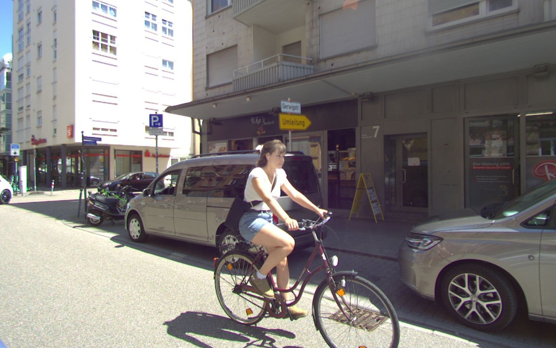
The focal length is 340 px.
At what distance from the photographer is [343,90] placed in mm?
9318

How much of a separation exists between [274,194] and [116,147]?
26383 millimetres

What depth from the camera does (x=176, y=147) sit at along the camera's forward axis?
28.0 metres

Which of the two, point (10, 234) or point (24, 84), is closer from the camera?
point (10, 234)

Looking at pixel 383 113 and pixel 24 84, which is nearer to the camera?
pixel 383 113

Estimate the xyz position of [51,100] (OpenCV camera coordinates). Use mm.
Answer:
(-17222, -5452, 24778)

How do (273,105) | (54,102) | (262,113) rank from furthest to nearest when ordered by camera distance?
(54,102) > (262,113) > (273,105)

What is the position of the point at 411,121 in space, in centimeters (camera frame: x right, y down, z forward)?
(340, -130, 894)

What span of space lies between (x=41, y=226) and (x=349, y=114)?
30.3 ft

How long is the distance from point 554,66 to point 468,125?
182 cm

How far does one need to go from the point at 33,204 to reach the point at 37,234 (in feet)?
28.7

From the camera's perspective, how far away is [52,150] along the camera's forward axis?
25.5m

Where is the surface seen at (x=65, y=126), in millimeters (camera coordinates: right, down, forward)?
(-15098, -3249, 23175)

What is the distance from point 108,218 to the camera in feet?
29.8

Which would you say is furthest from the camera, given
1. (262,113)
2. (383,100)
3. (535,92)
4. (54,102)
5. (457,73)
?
(54,102)

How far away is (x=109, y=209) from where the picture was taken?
8810 mm

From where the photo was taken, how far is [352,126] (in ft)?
32.5

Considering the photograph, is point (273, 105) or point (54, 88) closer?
point (273, 105)

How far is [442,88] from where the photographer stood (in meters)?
8.50

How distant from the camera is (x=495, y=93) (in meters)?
7.86

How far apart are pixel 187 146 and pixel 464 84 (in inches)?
944

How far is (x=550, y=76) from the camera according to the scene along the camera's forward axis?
7.28 metres

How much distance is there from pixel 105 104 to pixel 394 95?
68.9ft
